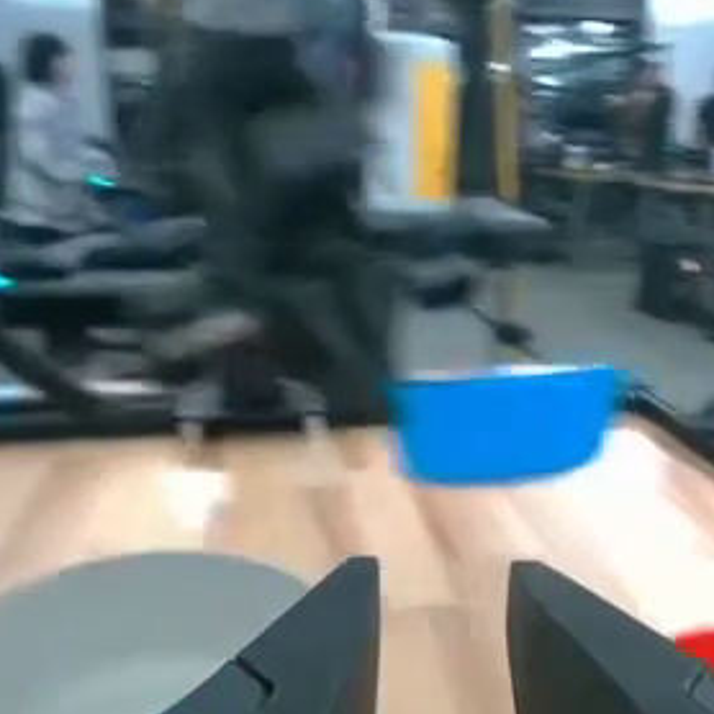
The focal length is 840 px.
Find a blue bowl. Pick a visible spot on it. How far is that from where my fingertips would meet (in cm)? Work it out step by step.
Where the fingertips would meet: pixel (459, 588), depth ≈ 10.9 cm
Blue bowl: pixel (499, 427), depth ≈ 35.0 cm
Forward = object depth - fingertip depth = 35.0 - 10.9 = 24.1 cm
Right of the fingertips ≈ 4.0 cm
Down from the fingertips ≈ -2.6 cm
Total distance = sqrt(forward^2 + right^2 + down^2) = sqrt(24.1^2 + 4.0^2 + (-2.6)^2) = 24.6 cm
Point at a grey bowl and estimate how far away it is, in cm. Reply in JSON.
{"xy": [98, 643], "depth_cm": 38.6}
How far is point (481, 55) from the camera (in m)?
1.294
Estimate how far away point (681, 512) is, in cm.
57.5
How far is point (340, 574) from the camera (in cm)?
9.8
